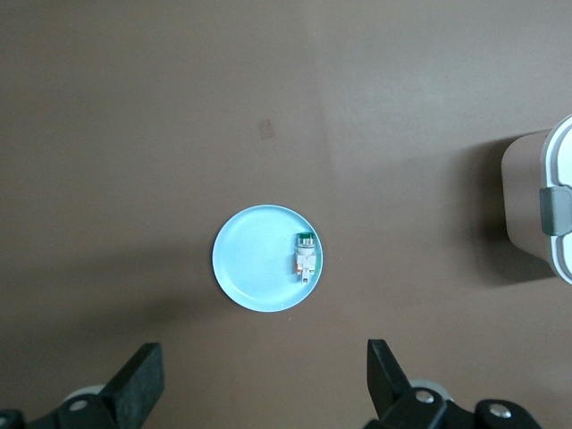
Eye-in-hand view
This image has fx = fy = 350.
For this photo, is the spot at pixel (531, 165) or the spot at pixel (116, 403) closer to the camera?
A) the spot at pixel (531, 165)
B) the spot at pixel (116, 403)
=> B)
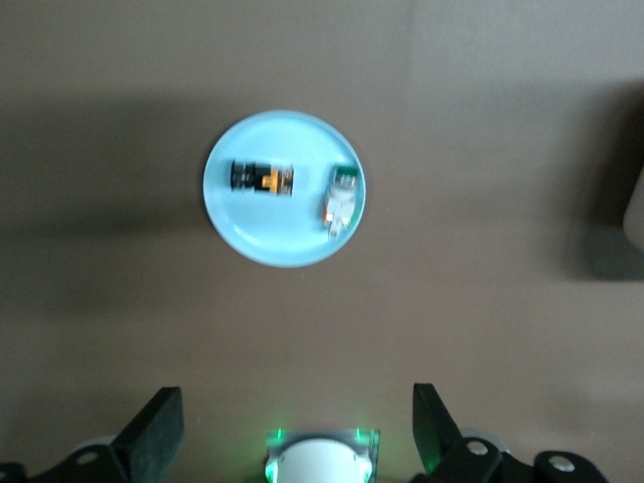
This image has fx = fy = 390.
For this photo, is the spot at pixel (560, 145) or the spot at pixel (257, 401) closer to the camera?
A) the spot at pixel (257, 401)
B) the spot at pixel (560, 145)
=> B)
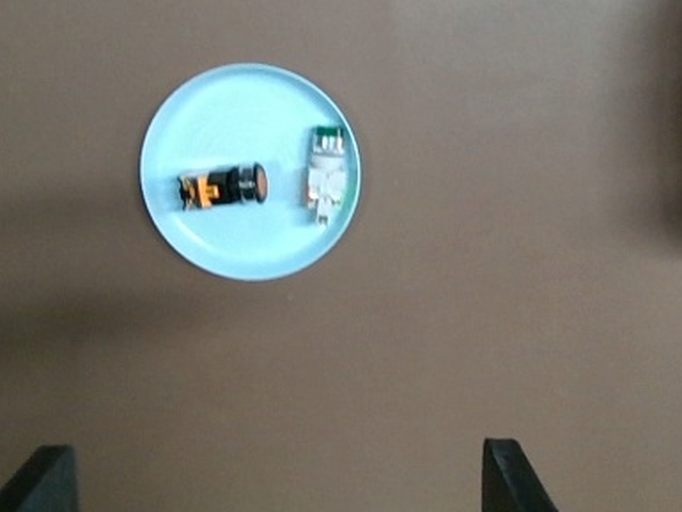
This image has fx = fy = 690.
For this photo, is the spot at pixel (39, 131) or the spot at pixel (613, 495) closer to the camera?
A) the spot at pixel (39, 131)
B) the spot at pixel (613, 495)
=> A)
